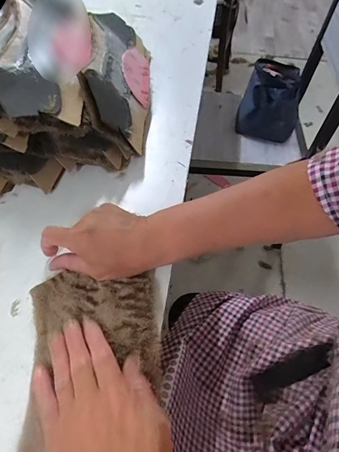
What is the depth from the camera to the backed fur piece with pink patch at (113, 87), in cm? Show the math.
Opposite edges: (88, 13), (140, 155)
Physical span across the view ≈ 24.9 cm
Apparent span = √((140 - 88)² + (155 - 13)²) = 151 px
Focal length ≈ 320 px
Distance from the camera = focal length × physical span / apparent span = 320 × 24.9 / 151 = 52.8 cm
